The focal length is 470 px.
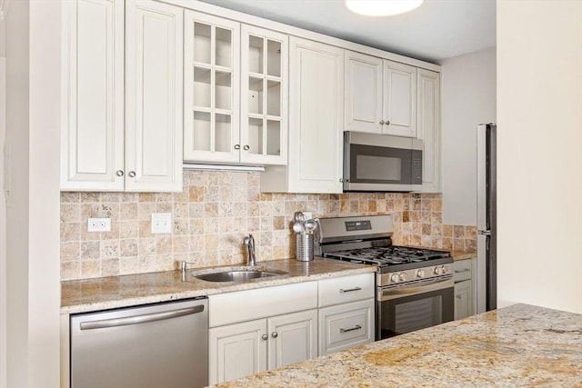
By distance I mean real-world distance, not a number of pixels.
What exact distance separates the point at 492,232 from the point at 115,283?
247 centimetres

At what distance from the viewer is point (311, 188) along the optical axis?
309cm

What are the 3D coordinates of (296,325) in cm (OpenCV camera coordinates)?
(3, 73, 263)

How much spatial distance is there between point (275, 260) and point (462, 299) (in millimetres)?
1471

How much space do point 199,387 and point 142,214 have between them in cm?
103

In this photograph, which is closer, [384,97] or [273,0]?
[273,0]

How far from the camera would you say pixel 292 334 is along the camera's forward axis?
2.61m

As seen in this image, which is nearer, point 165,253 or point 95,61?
point 95,61

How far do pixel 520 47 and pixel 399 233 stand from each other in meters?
2.59

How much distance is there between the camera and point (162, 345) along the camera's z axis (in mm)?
2139

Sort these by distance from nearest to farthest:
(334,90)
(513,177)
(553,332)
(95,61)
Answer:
(553,332) → (513,177) → (95,61) → (334,90)

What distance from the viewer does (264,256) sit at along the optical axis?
3225mm

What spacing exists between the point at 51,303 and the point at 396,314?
2.03 m

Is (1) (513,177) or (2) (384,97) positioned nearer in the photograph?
(1) (513,177)

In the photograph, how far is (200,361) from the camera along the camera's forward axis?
2.25 meters

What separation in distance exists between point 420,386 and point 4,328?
2953 mm

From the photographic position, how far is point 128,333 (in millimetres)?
2041

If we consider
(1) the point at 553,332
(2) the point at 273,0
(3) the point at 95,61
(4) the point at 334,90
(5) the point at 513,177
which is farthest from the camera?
(4) the point at 334,90

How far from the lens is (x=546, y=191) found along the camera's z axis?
1602mm

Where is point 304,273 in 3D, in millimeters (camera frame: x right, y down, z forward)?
(75, 456, 2701)

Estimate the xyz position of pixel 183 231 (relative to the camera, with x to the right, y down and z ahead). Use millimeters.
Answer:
(-653, 226, 2871)

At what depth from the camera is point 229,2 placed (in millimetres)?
2777

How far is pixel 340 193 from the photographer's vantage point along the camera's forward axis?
3264mm
